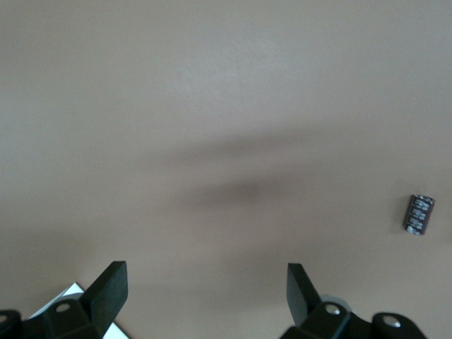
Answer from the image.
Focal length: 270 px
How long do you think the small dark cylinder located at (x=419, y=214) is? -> Looks like 6.5 cm.
